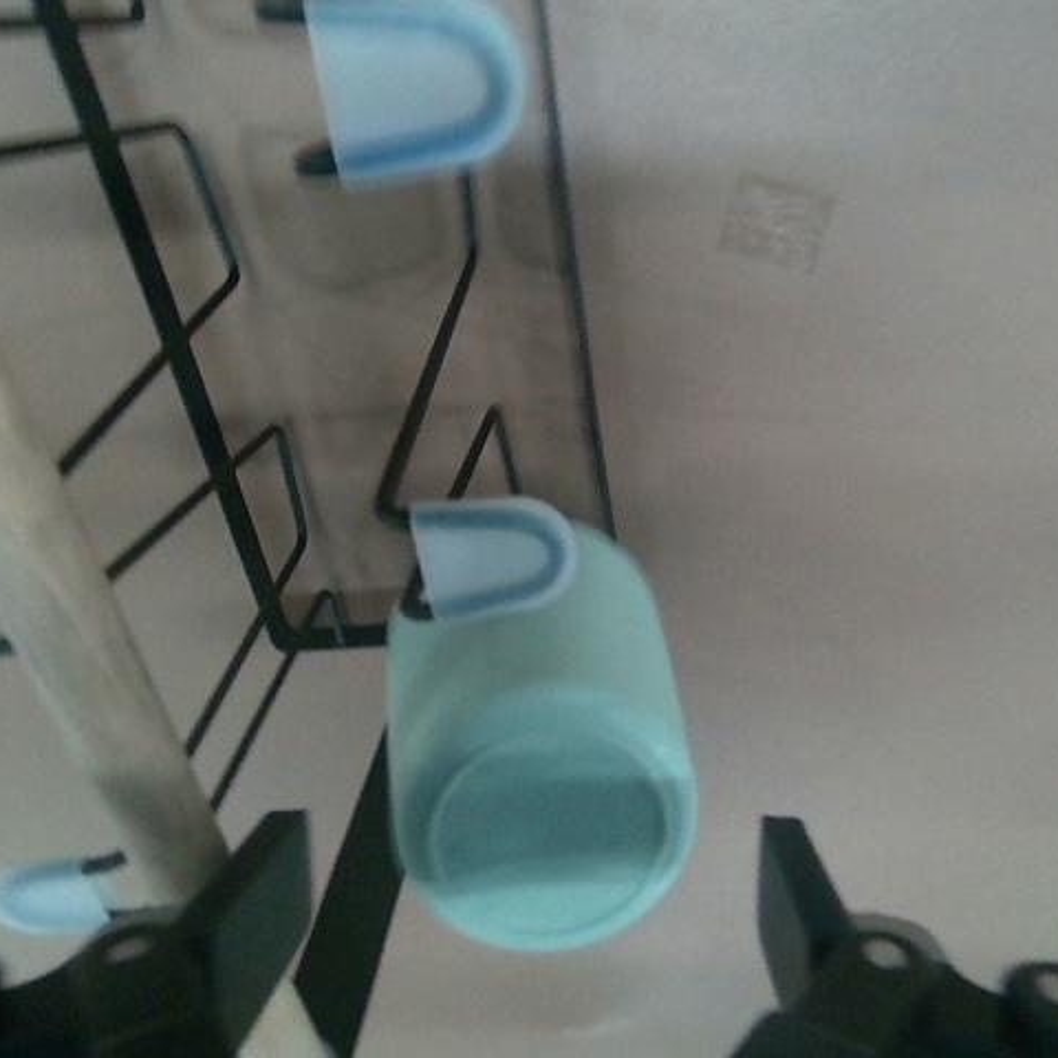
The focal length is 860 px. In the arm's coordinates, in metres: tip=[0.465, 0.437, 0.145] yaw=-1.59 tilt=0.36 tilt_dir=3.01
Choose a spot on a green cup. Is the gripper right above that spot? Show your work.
Green cup: pixel (538, 761)
Where the gripper would land: (550, 774)
Offset right in the picture ≈ -0.002 m
Offset up in the picture ≈ 0.003 m
Picture right, in the arm's axes = (cos(yaw), sin(yaw)) = (cos(-1.59), sin(-1.59)) = (-0.019, -1.000)
Picture up, in the arm's axes = (-sin(yaw), cos(yaw)) = (1.000, -0.019)
Move = offset right × picture right + offset up × picture up = -0.002 × (-0.019, -1.000) + 0.003 × (1.000, -0.019) = (0.003, 0.002) m
New position = tip + move = (0.465, 0.437) + (0.003, 0.002) = (0.468, 0.439) m
Distance to move = √(0.003² + 0.002²) = 0.004 m
Lined up (within 0.02 m)? 0.004 < 0.02, so yes
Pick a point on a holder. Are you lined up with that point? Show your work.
Holder: pixel (221, 472)
Where the gripper would land: (550, 774)
Offset right in the picture ≈ -0.121 m
Offset up in the picture ≈ 0.015 m
Picture right, in the arm's axes = (cos(yaw), sin(yaw)) = (cos(-1.59), sin(-1.59)) = (-0.019, -1.000)
Picture up, in the arm's axes = (-sin(yaw), cos(yaw)) = (1.000, -0.019)
Move = offset right × picture right + offset up × picture up = -0.121 × (-0.019, -1.000) + 0.015 × (1.000, -0.019) = (0.017, 0.121) m
New position = tip + move = (0.465, 0.437) + (0.017, 0.121) = (0.482, 0.558) m
Distance to move = √(0.017² + 0.121²) = 0.122 m
Lined up (within 0.02 m)? 0.122 ≥ 0.02, so no
